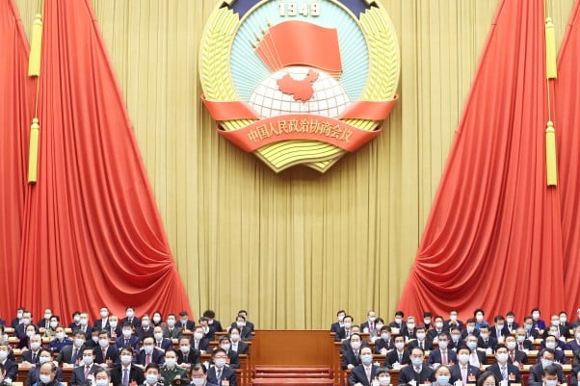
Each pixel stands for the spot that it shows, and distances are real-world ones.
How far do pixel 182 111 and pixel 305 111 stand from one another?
209 cm

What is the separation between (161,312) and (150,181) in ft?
7.30

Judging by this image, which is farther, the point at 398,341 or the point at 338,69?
the point at 338,69

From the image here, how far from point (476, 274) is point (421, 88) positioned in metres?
3.25

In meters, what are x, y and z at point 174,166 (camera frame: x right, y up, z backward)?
(-1.91, 0.45, -14.44)

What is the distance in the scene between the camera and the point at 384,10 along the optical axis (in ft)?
47.7

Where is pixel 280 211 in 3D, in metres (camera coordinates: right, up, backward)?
(-0.15, -0.31, -14.53)

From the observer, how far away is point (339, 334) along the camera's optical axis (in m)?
12.4

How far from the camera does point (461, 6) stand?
14646 millimetres

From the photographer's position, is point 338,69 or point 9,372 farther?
point 338,69

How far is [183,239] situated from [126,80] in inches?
112

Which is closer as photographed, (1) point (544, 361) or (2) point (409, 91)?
(1) point (544, 361)

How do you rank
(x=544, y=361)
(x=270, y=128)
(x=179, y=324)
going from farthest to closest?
(x=270, y=128), (x=179, y=324), (x=544, y=361)

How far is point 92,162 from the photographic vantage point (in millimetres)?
14038

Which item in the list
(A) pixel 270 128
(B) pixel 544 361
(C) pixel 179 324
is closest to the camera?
(B) pixel 544 361

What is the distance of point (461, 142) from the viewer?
1408cm

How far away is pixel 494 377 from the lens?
25.2 feet

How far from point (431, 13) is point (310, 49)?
2161 millimetres

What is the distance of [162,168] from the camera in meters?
14.4

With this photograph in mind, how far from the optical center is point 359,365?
28.8ft

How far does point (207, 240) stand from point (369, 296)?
9.35 ft

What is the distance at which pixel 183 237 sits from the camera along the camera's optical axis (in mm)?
14311

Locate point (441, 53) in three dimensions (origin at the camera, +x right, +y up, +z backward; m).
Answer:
(2.53, 2.32, -14.57)
